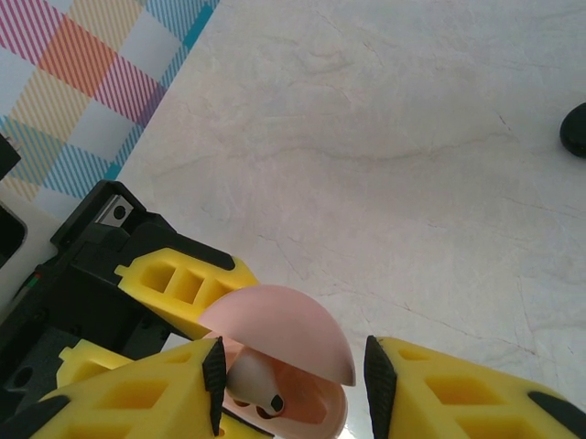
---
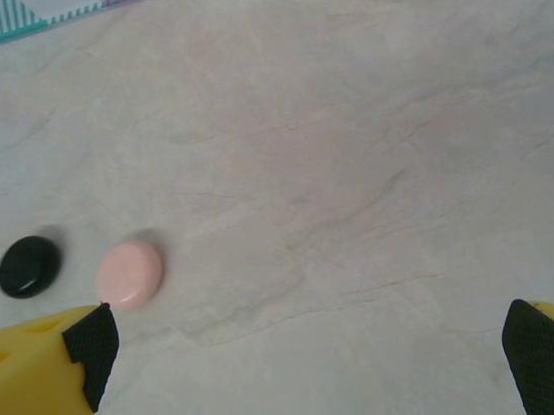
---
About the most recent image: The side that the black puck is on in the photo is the left.
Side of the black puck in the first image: right.
